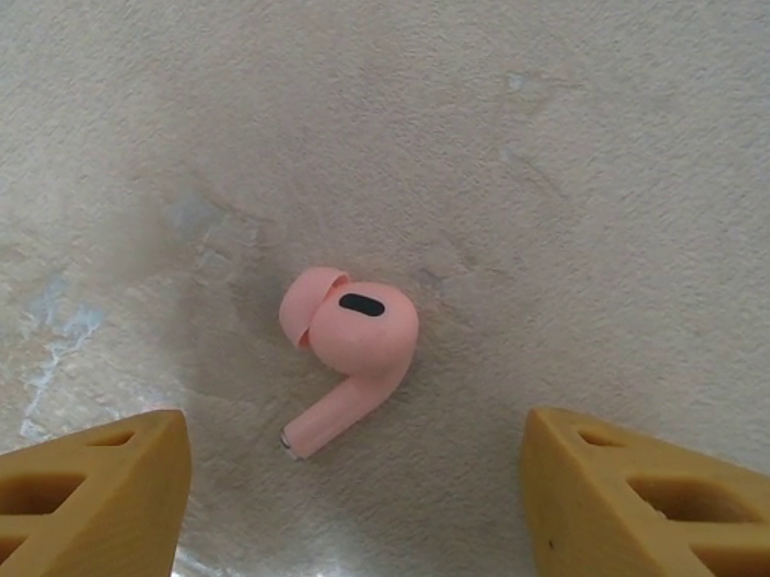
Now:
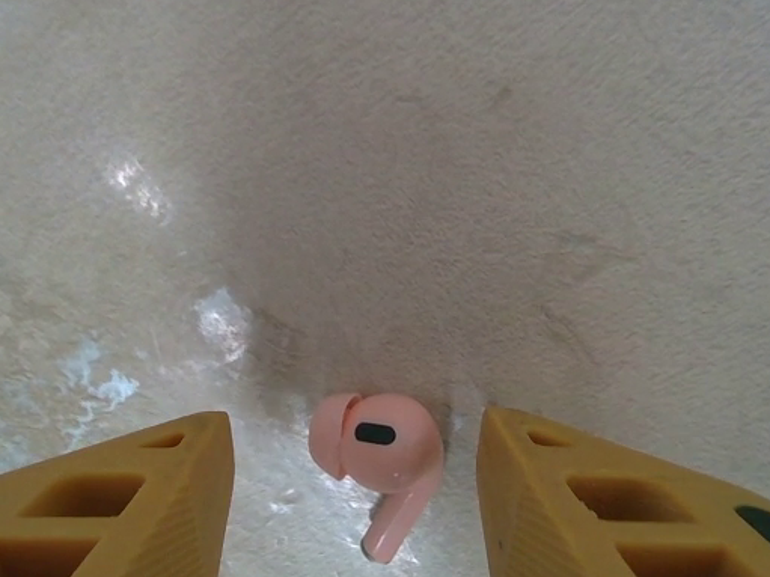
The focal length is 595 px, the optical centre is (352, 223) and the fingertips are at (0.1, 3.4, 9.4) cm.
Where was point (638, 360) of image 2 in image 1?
[604, 185]
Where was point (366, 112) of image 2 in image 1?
out of view
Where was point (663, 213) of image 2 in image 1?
[596, 37]
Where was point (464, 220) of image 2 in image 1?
[414, 78]
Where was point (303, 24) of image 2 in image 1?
out of view
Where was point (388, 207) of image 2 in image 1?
[339, 79]
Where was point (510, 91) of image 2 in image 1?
out of view
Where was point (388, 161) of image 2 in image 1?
[335, 37]
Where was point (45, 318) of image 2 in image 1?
[8, 259]
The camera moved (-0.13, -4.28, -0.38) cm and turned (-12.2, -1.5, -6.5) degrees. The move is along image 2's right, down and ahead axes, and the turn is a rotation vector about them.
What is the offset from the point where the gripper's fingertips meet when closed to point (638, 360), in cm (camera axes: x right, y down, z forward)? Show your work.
Same point in image 1: (604, 185)
Lens distortion: small
Without the rotation = (604, 185) rotated by (12.2, 1.5, 6.5) degrees = (641, 85)
Shift in y = 85 - 360 = -275 px
Pixels from centre = 85 - 223 = -138 px
Depth = (focal length * move down - pixels from centre * move ahead) / shift = (595 * (-4.28) - (-138) * (-0.38)) / (-275) = (-2546.6 - 52.44) / (-275) = -2599.04 / (-275) = 9.5 cm
Right of the camera = (x - centre x) * depth / focal length = (638 - 352) * 9.5 / 595 = 4.6 cm
Down from the camera = (y - centre y) * depth / focal length = (360 - 223) * 9.5 / 595 = 2.2 cm
From the fingertips = (right, down, depth) - fingertips = (4.6, 2.2, 9.5) - (0.1, 3.4, 9.4) = (4.5, -1.2, 0.1) cm
Would the fingertips close on that exact spot? maybe
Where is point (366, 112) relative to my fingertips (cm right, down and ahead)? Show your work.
Same point in image 1: out of view, so can't triangulate
Estimated depth ~ 9.6 cm
Right of the camera = (x - centre x) * depth / focal length = (366 - 352) * 9.6 / 595 = 0.2 cm
Down from the camera = (y - centre y) * depth / focal length = (112 - 223) * 9.6 / 595 = -1.8 cm
From the fingertips = (right, down, depth) - fingertips = (0.2, -1.8, 9.6) - (0.1, 3.4, 9.4) = (0.1, -5.2, 0.2) cm
Would the fingertips close on that exact spot? no
